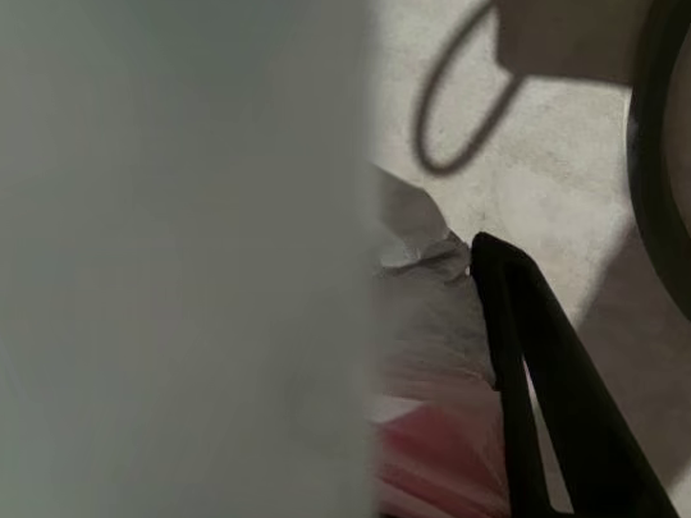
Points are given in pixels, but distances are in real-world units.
Say how far the point at [644, 109] is from the point at [467, 145]. Roughly is fine.
Answer: 7 centimeters.
The point at [644, 109] is how far from the camera? Roughly is fine.
Answer: 31 centimeters.
hey which is further back, the point at [655, 39] or the point at [554, 193]
Answer: The point at [554, 193].
Give me the range from the camera to the point at [467, 145]. Roughly is fine.
Answer: 34 centimeters.
i need the depth for the point at [646, 329]
Roughly is fine.
Answer: 36 centimeters.
What's the depth of the point at [654, 292] in this frame? Roughly is fine.
Answer: 35 centimeters.
Can you measure the point at [654, 292] to the point at [590, 31]? Roughly is fine.
Answer: 12 centimeters.
Give me the range from the camera to the point at [590, 31]. Roughly is fine.
Answer: 30 centimeters.
